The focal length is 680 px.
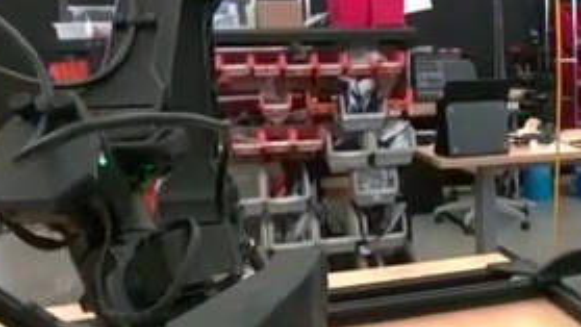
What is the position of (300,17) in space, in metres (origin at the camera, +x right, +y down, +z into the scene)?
(0.047, -0.512, 2.400)

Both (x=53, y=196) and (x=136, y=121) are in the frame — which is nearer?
(x=53, y=196)

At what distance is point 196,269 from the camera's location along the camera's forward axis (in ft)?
1.373

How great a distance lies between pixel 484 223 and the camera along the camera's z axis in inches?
107.24

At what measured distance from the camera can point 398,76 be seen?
7.503ft

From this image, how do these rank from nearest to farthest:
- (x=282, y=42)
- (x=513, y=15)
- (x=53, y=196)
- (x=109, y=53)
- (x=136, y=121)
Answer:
(x=53, y=196) < (x=136, y=121) < (x=109, y=53) < (x=282, y=42) < (x=513, y=15)

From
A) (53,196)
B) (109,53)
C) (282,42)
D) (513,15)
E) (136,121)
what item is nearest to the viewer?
(53,196)

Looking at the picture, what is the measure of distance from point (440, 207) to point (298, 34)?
2.143 metres

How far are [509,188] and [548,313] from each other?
3.942m

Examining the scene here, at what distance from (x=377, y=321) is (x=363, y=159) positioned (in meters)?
1.551

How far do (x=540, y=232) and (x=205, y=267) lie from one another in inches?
142.43

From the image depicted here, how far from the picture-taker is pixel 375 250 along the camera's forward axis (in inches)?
93.95

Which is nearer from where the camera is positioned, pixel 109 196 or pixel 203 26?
pixel 109 196

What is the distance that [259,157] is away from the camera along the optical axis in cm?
232.5

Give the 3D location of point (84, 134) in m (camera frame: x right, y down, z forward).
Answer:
(-0.116, -0.017, 0.426)

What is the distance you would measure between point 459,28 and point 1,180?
429.3 cm

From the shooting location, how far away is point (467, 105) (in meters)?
2.246

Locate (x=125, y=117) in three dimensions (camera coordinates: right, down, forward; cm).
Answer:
(-10.3, -3.0, 47.1)

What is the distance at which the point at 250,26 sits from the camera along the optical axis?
2361 millimetres

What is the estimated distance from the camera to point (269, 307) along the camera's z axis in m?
0.084

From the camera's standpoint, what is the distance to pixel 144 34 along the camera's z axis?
56.1 centimetres

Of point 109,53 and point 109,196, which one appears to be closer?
point 109,196

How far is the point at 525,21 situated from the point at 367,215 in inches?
107.85
